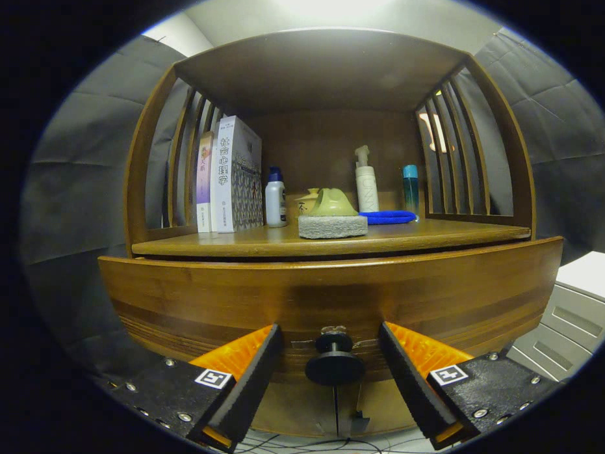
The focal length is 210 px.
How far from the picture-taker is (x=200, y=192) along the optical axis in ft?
1.245

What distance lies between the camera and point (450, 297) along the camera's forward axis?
0.132 meters

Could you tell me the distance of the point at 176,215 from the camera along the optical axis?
330mm

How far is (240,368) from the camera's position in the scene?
85mm

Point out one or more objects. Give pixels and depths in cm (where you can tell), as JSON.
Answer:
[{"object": "wooden drawer", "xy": [334, 296], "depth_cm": 14.2}, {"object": "drawer knob", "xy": [334, 363]}, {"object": "slim teal bottle", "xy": [410, 189], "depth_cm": 41.5}, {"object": "folded blue cloth", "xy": [387, 216], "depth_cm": 35.2}, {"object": "countertop", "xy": [425, 238], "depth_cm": 17.3}, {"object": "white pump bottle", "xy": [366, 183], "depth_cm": 43.0}]

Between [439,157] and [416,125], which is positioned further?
[416,125]

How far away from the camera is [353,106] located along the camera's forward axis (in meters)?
0.485

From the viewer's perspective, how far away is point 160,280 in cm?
15.9

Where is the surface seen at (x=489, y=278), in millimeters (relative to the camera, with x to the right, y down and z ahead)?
(161, 49, 126)

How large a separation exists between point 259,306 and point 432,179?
1.659ft

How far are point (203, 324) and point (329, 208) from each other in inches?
7.00

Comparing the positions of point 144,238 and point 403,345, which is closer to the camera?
point 403,345

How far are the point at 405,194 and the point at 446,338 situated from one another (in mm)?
370

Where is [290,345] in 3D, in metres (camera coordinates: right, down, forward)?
(-0.013, 0.110, 0.148)

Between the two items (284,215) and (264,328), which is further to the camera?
(284,215)

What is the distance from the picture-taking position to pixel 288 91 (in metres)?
0.407

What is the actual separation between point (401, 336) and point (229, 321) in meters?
0.133

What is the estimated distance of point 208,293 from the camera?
15.3 cm
